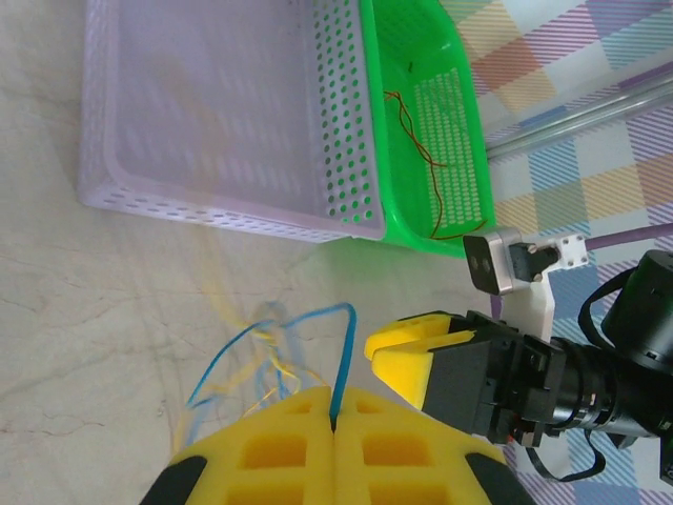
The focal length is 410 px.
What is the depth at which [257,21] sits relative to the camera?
1.451 feet

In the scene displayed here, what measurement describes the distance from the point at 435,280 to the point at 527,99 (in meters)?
0.423

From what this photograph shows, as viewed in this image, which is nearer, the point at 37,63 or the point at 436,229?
the point at 37,63

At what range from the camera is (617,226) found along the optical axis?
72.4 cm

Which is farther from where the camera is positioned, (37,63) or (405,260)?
(405,260)

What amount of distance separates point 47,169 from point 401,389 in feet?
0.870

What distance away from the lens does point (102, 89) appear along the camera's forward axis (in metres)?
0.238

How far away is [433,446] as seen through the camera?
66 mm

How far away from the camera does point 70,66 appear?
0.963 ft

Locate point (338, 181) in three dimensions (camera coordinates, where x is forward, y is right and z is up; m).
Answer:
(0.438, 0.008, 0.077)

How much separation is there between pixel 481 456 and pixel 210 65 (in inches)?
15.97

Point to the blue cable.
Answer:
(344, 358)

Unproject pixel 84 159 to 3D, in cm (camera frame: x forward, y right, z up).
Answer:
(26.6, -16.0, 6.1)

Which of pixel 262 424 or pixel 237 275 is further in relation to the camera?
pixel 237 275

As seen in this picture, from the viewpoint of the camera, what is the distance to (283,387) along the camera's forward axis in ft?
1.228

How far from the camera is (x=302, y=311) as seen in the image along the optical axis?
0.411 metres

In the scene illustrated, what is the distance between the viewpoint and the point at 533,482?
70.4cm

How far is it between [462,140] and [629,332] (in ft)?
1.379
